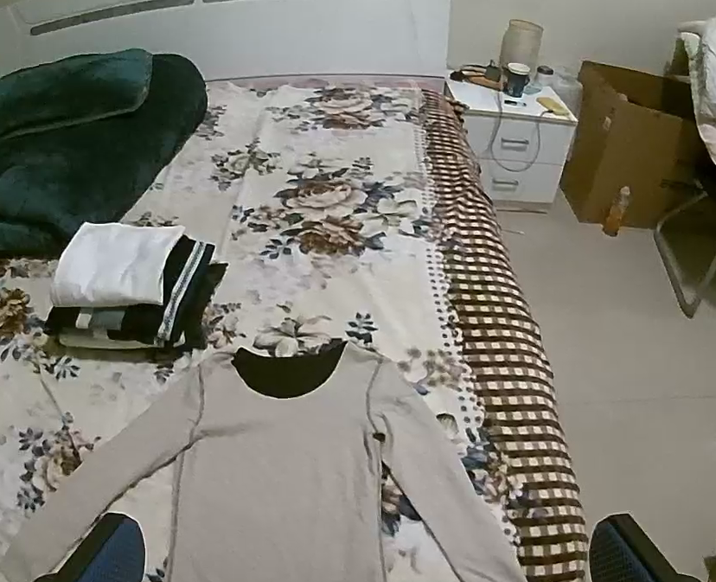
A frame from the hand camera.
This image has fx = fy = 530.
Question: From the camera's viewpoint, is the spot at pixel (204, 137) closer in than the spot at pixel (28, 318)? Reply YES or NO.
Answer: NO

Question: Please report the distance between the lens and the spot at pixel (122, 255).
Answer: 86.6 cm

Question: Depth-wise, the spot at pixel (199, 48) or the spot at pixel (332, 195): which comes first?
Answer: the spot at pixel (332, 195)

